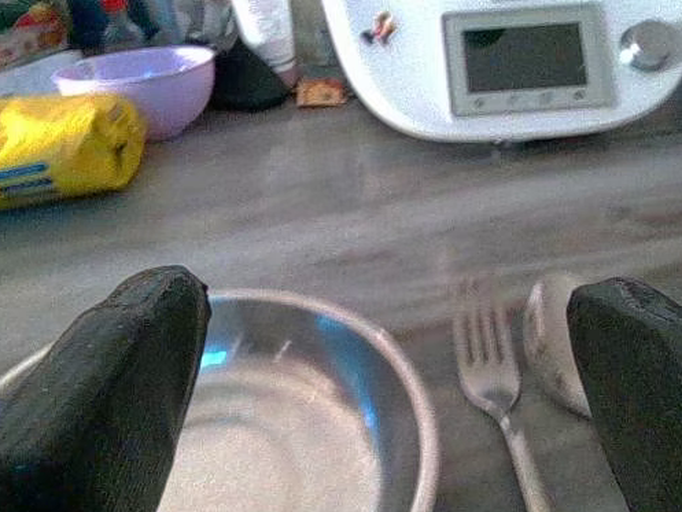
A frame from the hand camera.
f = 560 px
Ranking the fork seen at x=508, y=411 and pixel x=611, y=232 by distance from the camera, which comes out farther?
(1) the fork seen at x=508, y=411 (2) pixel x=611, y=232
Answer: (2)
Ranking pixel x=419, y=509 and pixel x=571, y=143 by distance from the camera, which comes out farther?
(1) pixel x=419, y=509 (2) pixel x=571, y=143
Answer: (2)
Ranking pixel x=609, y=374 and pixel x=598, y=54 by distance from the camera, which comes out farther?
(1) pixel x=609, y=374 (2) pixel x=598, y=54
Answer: (2)
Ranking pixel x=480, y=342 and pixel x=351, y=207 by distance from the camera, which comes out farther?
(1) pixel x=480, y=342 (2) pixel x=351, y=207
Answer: (2)
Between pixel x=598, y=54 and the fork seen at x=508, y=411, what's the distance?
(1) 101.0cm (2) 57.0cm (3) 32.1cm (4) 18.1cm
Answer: (3)
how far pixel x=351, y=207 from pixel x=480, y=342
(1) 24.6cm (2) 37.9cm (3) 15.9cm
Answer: (3)
